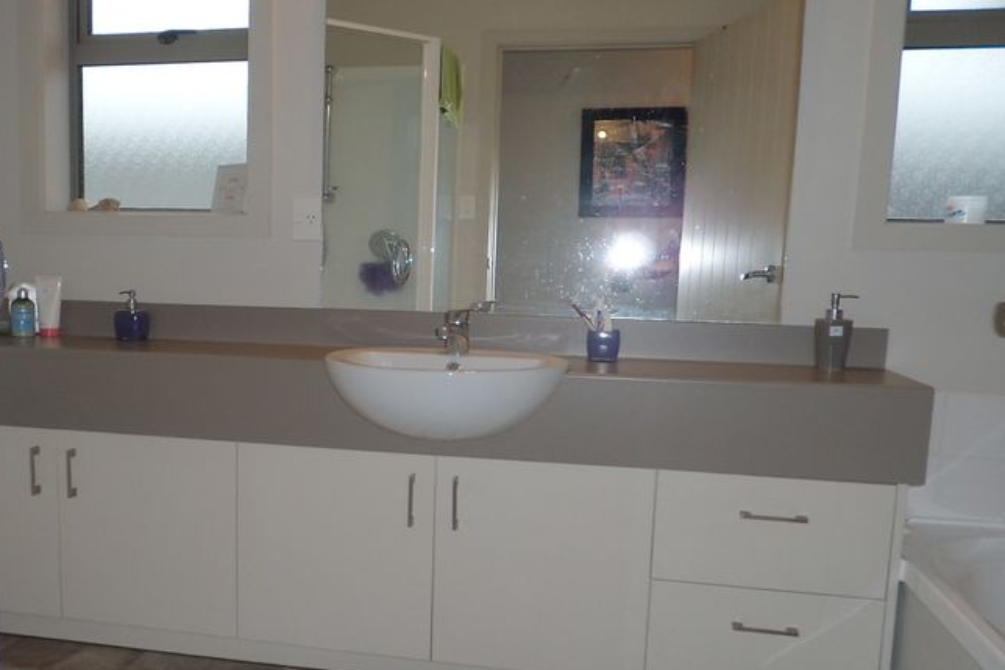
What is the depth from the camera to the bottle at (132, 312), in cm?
252.2
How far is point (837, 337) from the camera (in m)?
2.05
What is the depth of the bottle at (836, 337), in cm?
208.7
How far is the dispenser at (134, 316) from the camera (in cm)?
252.2
